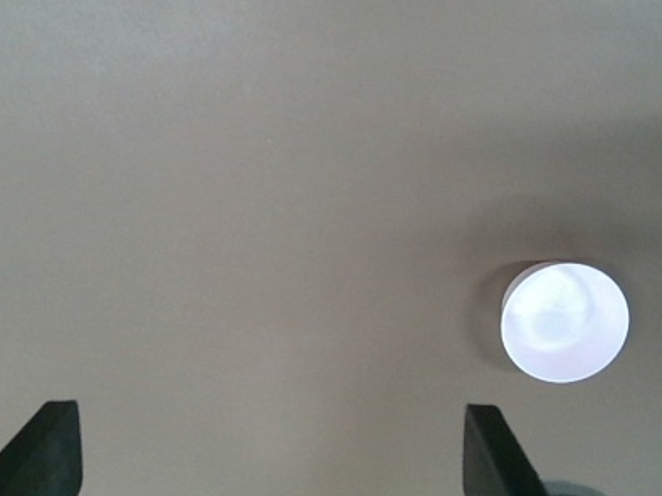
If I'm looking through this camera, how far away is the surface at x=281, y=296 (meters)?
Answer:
0.663 meters
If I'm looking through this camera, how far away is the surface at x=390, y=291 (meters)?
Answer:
0.660 meters
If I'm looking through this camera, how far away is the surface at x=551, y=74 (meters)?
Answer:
0.602 meters
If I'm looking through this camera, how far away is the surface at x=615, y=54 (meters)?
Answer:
0.596 meters
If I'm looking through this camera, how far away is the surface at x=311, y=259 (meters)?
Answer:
0.652 meters
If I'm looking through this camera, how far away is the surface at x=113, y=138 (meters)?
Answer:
0.621 meters
